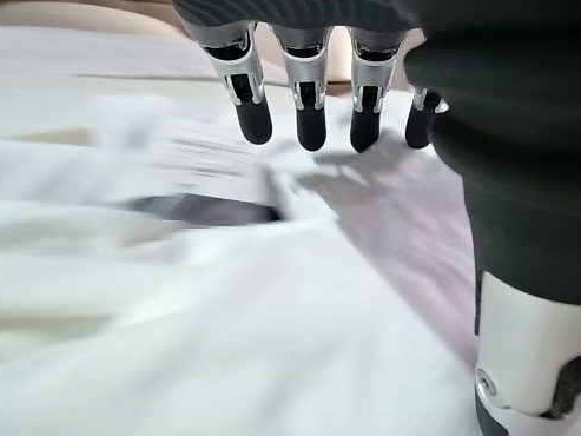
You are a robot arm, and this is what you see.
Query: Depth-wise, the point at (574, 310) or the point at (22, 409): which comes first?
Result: the point at (574, 310)
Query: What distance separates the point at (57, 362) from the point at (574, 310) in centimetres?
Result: 12.0 centimeters
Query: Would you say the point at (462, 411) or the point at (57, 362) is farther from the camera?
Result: the point at (57, 362)
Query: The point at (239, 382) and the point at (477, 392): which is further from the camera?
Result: the point at (239, 382)
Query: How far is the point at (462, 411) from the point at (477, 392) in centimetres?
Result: 1.7 centimeters
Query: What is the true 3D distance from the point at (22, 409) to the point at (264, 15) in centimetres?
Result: 10.4 centimeters
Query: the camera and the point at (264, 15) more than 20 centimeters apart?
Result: nope
